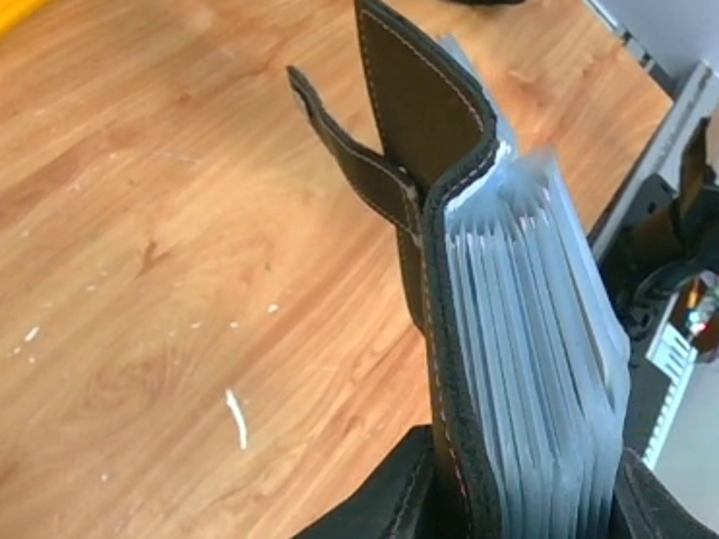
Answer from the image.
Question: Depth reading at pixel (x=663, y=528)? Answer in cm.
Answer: 9 cm.

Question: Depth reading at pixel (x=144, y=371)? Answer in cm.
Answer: 46 cm.

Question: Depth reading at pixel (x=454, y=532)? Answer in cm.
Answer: 12 cm.

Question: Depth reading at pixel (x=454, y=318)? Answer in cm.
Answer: 12 cm.

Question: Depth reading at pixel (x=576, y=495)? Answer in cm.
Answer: 11 cm.

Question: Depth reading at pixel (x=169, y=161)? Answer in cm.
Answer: 52 cm.

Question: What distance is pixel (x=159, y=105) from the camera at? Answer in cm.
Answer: 54 cm.

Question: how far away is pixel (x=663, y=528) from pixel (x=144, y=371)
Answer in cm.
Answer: 40 cm.

